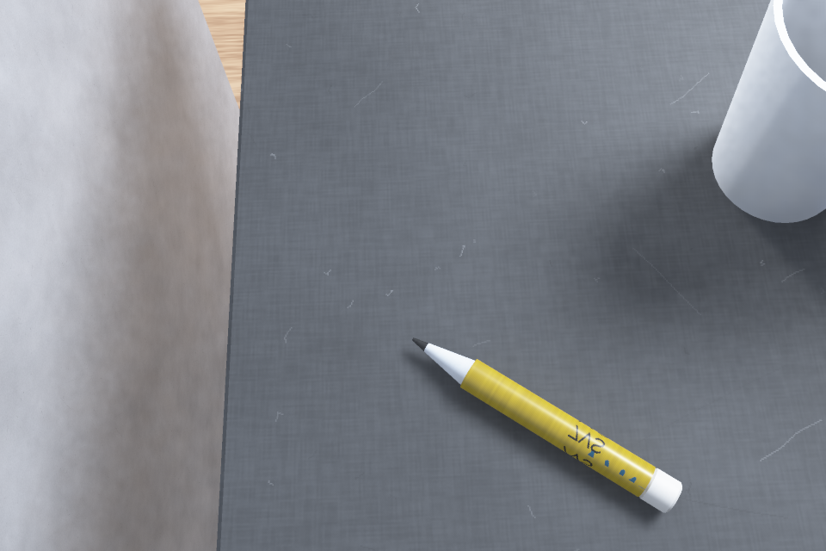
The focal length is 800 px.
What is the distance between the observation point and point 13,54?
45.5 cm

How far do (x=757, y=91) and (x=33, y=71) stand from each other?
1.319 ft

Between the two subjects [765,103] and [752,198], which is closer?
[765,103]

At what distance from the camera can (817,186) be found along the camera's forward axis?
0.32 meters

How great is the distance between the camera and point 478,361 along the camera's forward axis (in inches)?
12.86

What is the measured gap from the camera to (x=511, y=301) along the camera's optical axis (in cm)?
34.7

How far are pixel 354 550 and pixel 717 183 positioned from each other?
8.95 inches

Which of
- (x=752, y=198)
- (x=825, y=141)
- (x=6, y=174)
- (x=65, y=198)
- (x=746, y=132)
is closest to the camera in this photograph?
(x=825, y=141)

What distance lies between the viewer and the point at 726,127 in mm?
345

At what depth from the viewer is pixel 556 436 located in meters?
0.31

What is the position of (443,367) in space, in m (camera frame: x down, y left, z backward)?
(0.038, -0.013, -0.329)

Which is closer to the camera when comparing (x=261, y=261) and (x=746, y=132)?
(x=746, y=132)

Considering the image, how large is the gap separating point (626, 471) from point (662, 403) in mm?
38

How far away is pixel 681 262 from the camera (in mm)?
353

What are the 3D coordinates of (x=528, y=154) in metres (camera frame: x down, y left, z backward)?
(-0.057, -0.054, -0.375)

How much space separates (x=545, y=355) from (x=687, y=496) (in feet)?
0.26

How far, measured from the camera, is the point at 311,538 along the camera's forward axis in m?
0.31
